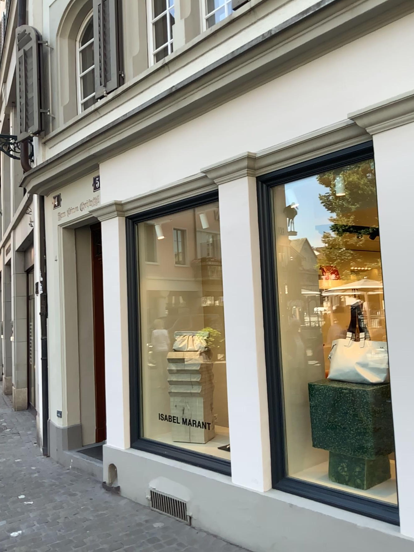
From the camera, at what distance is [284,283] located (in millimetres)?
3712

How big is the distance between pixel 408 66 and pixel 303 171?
91 centimetres

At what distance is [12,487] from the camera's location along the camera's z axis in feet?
16.0

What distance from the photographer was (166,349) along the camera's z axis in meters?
4.83

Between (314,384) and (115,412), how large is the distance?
7.02 feet

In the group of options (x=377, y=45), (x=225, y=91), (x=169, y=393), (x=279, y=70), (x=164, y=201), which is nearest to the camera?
(x=377, y=45)

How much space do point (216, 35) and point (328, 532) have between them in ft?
11.7

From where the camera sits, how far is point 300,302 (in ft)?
12.1

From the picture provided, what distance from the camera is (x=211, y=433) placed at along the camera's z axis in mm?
4401

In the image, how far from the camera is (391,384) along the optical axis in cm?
275

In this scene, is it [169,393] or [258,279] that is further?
[169,393]

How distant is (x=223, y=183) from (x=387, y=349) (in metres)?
1.66

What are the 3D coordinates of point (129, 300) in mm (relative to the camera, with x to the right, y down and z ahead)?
(-741, 231, 4777)

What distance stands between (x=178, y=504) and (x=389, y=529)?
183cm

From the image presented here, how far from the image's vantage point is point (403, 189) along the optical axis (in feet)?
8.75

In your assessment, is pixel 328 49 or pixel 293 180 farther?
pixel 293 180

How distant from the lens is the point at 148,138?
4.45 m

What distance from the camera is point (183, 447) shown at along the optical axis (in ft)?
14.5

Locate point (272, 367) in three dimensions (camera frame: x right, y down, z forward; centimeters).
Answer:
(47, 66, 356)

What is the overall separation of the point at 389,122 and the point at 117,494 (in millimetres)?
3868

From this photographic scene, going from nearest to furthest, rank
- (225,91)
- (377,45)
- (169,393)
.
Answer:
1. (377,45)
2. (225,91)
3. (169,393)

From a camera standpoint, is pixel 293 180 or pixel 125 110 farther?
pixel 125 110

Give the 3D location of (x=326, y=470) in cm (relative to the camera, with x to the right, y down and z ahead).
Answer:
(81, 133, 342)
